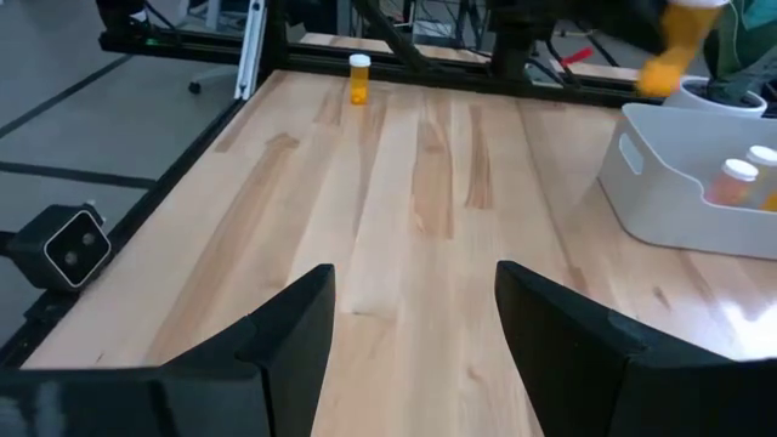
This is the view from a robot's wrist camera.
Prompt: Suppose another picture is butted against this photo's left edge. Is the white cap at 737,169 nearer that shared border than the opposite edge? Format: JSON
Response: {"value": "no"}

Prompt: Would taping a card over the right half of the image leave the white cap at 737,169 mostly uncovered? Format: JSON
Response: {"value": "no"}

